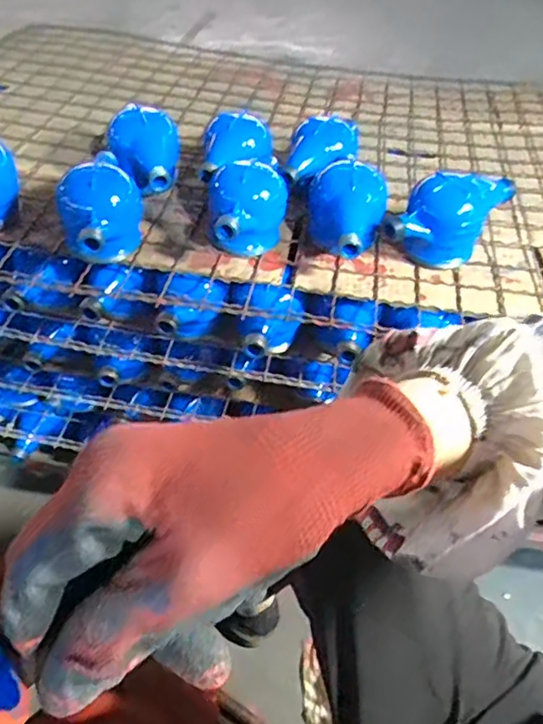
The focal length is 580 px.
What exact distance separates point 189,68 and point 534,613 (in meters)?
1.041

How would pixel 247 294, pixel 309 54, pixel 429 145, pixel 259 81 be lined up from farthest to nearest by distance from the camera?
pixel 309 54
pixel 259 81
pixel 429 145
pixel 247 294

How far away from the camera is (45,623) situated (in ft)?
0.623

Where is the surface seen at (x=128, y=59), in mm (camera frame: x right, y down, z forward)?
(-248, -523, 983)

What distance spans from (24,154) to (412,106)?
616mm

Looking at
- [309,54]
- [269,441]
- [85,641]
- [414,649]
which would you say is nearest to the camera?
[85,641]

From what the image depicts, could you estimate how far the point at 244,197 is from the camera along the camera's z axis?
0.593m

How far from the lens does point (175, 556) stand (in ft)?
0.566

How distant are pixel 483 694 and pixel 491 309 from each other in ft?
1.160

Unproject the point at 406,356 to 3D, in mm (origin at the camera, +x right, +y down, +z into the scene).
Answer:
(64, -3, 276)

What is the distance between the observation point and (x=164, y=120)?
67.1 centimetres

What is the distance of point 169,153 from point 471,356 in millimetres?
517

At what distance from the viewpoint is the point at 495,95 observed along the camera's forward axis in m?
0.974

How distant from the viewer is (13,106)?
82.7 centimetres

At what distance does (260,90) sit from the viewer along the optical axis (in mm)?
950

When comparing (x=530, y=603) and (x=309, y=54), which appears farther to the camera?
(x=309, y=54)

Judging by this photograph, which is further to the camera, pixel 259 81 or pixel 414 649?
pixel 259 81

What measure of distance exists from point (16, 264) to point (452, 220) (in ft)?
1.559

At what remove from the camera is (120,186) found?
0.584 m

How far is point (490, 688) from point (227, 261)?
1.482ft

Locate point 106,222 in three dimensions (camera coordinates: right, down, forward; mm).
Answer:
(-167, -141, 577)

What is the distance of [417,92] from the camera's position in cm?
100.2

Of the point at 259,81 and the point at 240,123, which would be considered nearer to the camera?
the point at 240,123
